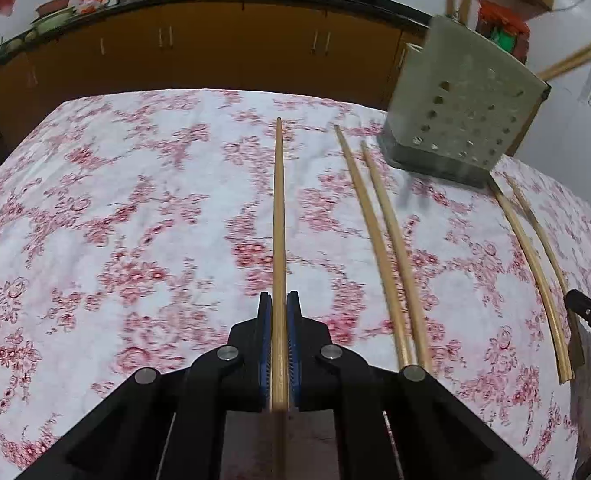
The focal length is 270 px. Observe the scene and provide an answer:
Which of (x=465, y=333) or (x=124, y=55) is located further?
(x=124, y=55)

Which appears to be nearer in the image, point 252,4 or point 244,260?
point 244,260

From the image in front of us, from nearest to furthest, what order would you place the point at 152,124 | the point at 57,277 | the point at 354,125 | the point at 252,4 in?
1. the point at 57,277
2. the point at 152,124
3. the point at 354,125
4. the point at 252,4

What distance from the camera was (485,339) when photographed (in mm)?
133

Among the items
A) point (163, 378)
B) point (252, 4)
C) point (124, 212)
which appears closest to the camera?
point (163, 378)

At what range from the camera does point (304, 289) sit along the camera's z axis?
0.459 ft

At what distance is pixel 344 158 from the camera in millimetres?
218

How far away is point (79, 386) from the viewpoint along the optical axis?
0.083 m

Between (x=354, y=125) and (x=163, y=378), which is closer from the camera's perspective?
(x=163, y=378)

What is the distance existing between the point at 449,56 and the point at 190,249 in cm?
22.1

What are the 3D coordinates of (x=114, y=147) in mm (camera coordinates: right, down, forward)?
(-160, -82, 188)

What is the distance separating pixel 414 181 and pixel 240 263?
16.8cm

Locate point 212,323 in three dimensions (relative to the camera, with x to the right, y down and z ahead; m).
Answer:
(-0.039, 0.041, 0.120)

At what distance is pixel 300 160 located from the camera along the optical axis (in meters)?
0.206

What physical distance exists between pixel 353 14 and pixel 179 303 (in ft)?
4.376

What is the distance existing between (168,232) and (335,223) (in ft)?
0.341

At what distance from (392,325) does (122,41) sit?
1.589 meters

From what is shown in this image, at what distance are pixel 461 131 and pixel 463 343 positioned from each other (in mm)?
173

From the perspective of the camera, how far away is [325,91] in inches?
47.64

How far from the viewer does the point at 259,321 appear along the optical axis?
97mm

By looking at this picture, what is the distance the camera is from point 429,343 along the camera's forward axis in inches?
5.07

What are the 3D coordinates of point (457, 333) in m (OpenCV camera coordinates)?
(0.099, 0.057, 0.134)

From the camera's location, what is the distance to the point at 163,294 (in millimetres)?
123
